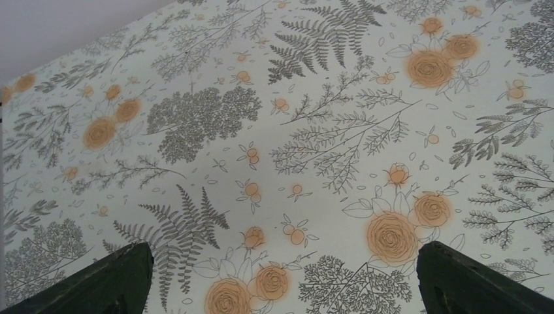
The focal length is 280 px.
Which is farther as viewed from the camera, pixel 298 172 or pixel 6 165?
pixel 6 165

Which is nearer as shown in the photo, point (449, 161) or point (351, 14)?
point (449, 161)

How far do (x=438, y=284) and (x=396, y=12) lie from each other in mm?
318

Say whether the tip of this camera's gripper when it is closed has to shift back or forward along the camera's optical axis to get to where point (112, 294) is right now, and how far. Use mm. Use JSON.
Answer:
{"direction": "back", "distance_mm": 20}

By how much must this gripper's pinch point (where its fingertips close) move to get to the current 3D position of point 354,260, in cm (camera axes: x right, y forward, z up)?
(6.0, 13.4, -5.0)

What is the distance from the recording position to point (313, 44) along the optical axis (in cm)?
31.7

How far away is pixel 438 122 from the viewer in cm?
26.0

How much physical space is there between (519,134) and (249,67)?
26.7cm

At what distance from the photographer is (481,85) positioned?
0.266 meters

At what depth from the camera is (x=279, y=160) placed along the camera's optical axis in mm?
273

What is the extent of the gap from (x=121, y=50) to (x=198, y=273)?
0.989 feet

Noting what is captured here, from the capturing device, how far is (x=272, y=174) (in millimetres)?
269

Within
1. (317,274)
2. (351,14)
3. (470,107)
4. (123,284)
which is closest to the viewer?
(123,284)

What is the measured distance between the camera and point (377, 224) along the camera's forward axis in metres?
0.237

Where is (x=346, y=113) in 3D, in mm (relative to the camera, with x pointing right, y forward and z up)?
(67, 279, 42)

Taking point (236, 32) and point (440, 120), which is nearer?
point (440, 120)

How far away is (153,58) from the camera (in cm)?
35.1

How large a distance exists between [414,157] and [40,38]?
0.473 m

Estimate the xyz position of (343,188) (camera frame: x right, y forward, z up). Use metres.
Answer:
(0.058, 0.253, -0.029)

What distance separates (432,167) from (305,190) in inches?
4.43

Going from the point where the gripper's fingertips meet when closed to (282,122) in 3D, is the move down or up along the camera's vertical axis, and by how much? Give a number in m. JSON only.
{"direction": "up", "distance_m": 0.068}

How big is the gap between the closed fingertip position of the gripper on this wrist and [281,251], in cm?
15.4

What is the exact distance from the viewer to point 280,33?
0.332 metres

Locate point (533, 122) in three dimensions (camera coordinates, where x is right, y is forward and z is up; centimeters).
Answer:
(22.4, 24.6, 3.0)

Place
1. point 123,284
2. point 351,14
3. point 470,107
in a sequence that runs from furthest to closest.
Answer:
point 351,14 > point 470,107 > point 123,284

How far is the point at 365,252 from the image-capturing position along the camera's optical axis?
23.0 centimetres

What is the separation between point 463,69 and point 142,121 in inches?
13.47
